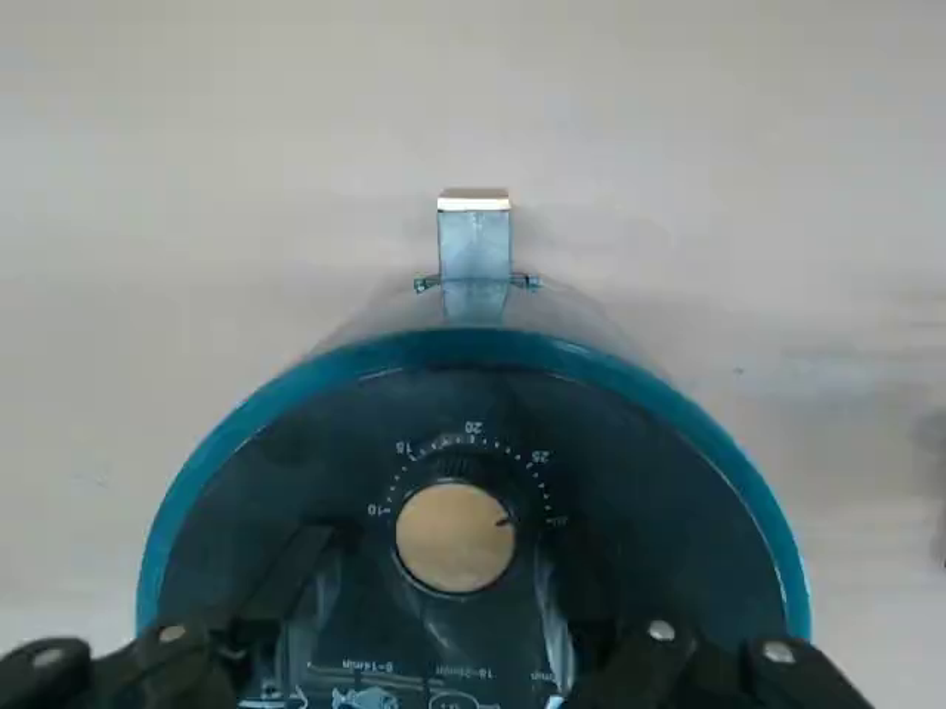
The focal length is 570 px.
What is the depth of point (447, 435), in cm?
15.9
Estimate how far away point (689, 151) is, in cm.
39.2
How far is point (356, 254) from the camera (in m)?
0.41
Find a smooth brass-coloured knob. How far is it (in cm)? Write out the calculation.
Position in the image: (456, 536)
Opposite edges: (395, 538), (515, 538)
Size in pixels = 515 - 395 = 120 px
Physical size ≈ 3.0 cm
Distance from the camera = focal length × physical size / size in pixels = 570 × 3.0 / 120 = 14.2 cm
